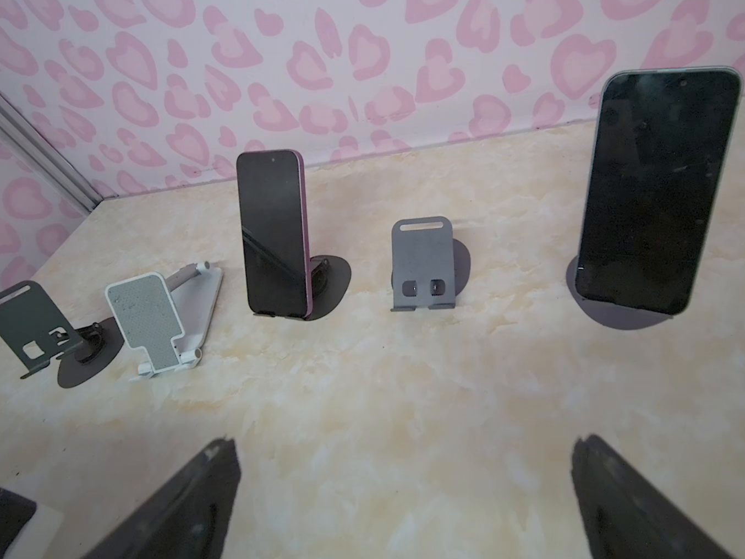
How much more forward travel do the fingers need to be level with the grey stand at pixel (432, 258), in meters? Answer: The grey stand at pixel (432, 258) is 0.241 meters ahead.
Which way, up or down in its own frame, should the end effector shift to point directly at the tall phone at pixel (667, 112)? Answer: For pointing at the tall phone at pixel (667, 112), the required vertical shift in the gripper frame is up.
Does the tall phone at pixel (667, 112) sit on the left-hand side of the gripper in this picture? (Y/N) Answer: N
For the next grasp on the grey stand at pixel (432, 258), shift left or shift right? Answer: Hmm, right.
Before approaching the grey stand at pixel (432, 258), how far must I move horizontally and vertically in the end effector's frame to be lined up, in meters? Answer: In the end effector's frame, pointing the fingers straight at the grey stand at pixel (432, 258) calls for a shift of 0.032 meters right and 0.076 meters down.
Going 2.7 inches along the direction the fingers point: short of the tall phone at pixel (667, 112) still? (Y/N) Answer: Y
